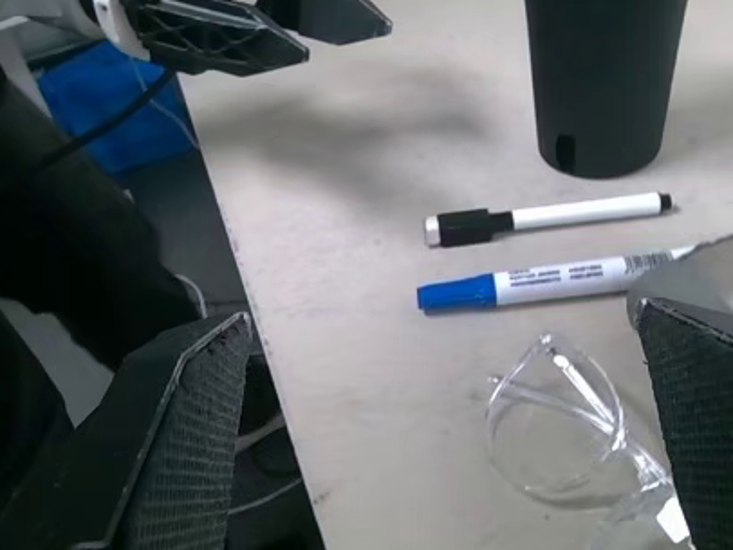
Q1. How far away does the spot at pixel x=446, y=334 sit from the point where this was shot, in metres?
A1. 0.275 m

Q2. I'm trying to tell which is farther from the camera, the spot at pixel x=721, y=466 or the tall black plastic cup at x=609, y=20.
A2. The tall black plastic cup at x=609, y=20

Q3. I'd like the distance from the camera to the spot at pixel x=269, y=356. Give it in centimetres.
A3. 28.1 cm

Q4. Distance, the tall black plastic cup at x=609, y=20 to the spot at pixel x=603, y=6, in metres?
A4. 0.007 m

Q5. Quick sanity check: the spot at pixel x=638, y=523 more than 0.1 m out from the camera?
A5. Yes

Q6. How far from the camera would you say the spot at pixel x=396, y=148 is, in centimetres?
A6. 39.1 cm

